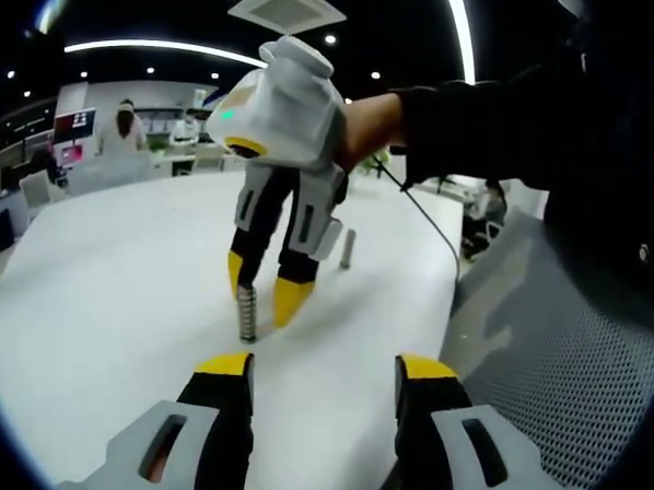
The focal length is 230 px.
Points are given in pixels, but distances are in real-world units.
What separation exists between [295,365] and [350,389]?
0.05 m

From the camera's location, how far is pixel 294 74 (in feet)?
0.33

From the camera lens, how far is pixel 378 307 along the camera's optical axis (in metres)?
0.27

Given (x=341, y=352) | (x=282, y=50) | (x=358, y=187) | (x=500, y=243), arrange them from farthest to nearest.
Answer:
(x=358, y=187) > (x=500, y=243) > (x=341, y=352) > (x=282, y=50)

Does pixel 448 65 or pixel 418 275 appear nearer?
pixel 418 275

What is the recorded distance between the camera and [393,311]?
10.37 inches

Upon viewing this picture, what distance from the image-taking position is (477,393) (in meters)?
0.14

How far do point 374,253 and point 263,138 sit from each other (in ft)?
1.11

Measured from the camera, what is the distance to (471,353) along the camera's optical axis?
0.612 ft

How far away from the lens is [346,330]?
8.79 inches

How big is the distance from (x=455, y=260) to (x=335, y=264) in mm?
282

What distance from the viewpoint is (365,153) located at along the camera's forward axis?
0.564ft

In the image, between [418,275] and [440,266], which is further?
[440,266]

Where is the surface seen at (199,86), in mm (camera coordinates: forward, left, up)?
(3064, 2364, 2920)

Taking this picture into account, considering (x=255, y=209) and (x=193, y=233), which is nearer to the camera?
(x=255, y=209)

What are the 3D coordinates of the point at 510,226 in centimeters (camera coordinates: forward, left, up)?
(28.7, -29.4, 3.0)

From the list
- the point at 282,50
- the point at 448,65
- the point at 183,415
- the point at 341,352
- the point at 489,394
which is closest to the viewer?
the point at 183,415

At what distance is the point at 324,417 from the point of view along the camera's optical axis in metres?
0.13

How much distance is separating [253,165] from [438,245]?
0.48 meters

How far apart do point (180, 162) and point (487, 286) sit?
2962mm

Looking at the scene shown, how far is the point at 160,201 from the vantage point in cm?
54.7

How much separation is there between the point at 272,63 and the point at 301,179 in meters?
0.09

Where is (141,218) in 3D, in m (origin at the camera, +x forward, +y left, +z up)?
(0.411, 0.432, 0.063)
